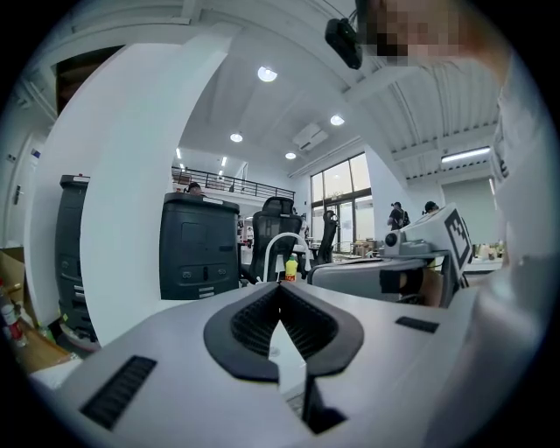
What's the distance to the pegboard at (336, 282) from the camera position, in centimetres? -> No pegboard in view, so I can't say.
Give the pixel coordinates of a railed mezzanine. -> (220, 183)
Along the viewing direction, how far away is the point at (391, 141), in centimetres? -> 193 cm.
